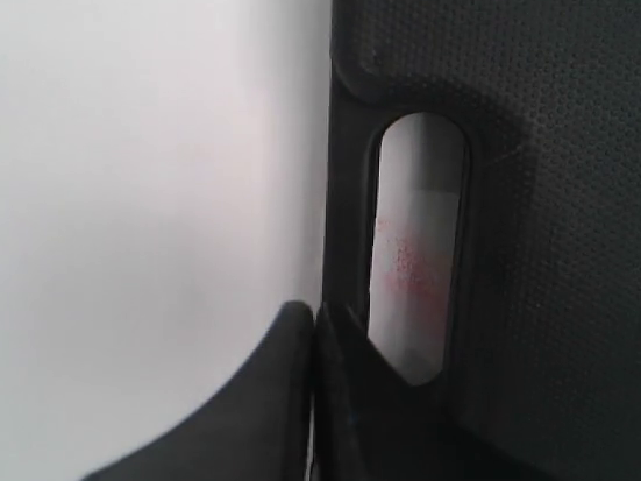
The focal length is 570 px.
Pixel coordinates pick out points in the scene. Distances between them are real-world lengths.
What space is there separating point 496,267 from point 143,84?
0.436ft

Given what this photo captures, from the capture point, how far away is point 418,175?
0.19 metres

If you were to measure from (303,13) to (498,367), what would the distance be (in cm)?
12.1

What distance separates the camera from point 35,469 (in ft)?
0.81

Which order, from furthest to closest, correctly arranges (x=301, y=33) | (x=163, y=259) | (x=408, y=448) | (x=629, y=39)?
(x=163, y=259) > (x=301, y=33) > (x=629, y=39) > (x=408, y=448)

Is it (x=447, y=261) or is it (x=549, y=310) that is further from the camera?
(x=447, y=261)

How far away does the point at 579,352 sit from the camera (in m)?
0.14

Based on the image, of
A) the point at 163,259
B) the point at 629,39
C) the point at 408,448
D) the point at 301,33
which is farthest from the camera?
the point at 163,259

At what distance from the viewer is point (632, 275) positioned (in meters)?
0.13

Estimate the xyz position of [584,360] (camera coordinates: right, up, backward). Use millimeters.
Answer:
(63, -28, -141)

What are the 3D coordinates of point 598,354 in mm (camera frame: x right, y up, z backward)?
(66, -27, -141)

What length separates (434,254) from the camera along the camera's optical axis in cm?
19.8

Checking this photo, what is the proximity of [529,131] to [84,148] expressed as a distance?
0.504 feet

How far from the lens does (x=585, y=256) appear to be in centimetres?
13.4

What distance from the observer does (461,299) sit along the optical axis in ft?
0.47

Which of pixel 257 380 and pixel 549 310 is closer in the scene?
pixel 257 380

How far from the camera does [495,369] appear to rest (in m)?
0.14

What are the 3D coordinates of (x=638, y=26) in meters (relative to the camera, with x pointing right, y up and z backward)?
(0.065, 0.044, -0.118)

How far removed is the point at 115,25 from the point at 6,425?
0.17 meters

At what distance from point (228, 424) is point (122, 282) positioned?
0.16 meters

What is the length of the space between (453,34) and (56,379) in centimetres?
20.2

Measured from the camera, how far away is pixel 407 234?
19.8 centimetres

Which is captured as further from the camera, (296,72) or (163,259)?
(163,259)
